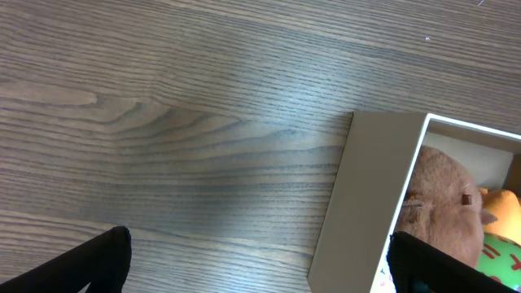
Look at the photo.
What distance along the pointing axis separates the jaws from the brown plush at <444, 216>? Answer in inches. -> 2.4 inches
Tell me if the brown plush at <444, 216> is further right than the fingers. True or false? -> true
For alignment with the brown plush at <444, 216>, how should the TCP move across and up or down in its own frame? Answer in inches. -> right by 4.7 inches and down by 1.6 inches
